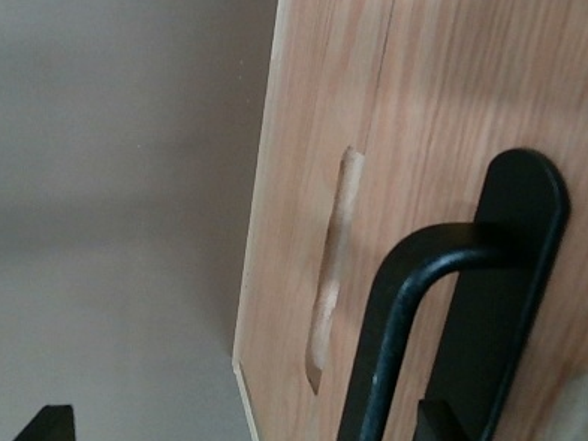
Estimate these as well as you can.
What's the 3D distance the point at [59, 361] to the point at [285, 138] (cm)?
23.6 cm
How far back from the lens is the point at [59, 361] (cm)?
42.1 cm
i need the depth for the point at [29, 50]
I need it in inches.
13.1 in
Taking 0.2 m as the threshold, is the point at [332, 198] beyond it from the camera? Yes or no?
Yes
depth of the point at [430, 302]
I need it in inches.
7.1 in
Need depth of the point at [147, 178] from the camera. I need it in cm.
38.3 cm
